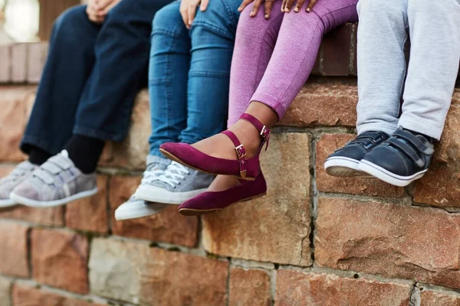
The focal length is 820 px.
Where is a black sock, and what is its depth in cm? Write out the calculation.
Pixel: (84, 152)
Edges: (75, 135), (94, 170)
Span in pixels = √((94 - 75)² + (170 - 135)²) = 40 px
Physical span ≈ 10.3 cm
Depth = focal length · physical span / span in pixels = 820 · 10.3 / 40 = 211.2 cm
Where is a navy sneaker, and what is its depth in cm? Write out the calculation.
Pixel: (399, 158)
Edges: (362, 170), (433, 146)
Span in pixels = √((433 - 362)² + (170 - 146)²) = 75 px
Physical span ≈ 14.2 cm
Depth = focal length · physical span / span in pixels = 820 · 14.2 / 75 = 155.3 cm
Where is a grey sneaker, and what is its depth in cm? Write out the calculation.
Pixel: (54, 183)
Edges: (10, 194), (95, 174)
Span in pixels = √((95 - 10)² + (194 - 174)²) = 87 px
Physical span ≈ 21.4 cm
Depth = focal length · physical span / span in pixels = 820 · 21.4 / 87 = 201.7 cm
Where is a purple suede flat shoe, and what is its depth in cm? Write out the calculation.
Pixel: (217, 163)
Edges: (163, 154), (267, 145)
Span in pixels = √((267 - 163)² + (154 - 145)²) = 104 px
Physical span ≈ 20.8 cm
Depth = focal length · physical span / span in pixels = 820 · 20.8 / 104 = 164.0 cm
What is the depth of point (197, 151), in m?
1.620
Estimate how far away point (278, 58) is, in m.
1.706
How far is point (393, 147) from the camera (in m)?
1.547
